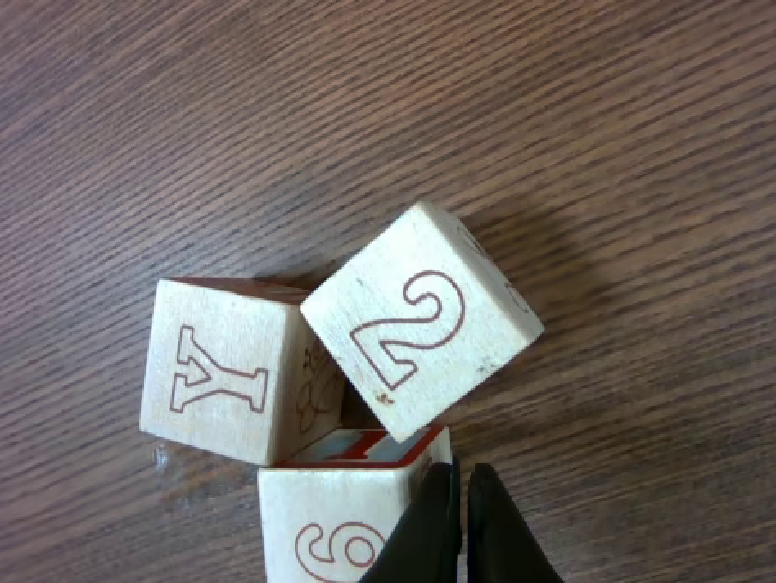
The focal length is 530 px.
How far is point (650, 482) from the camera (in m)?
0.110
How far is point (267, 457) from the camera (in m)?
0.096
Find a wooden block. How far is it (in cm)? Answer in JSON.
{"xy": [374, 354], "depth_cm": 9.0}
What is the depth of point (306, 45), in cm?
12.4
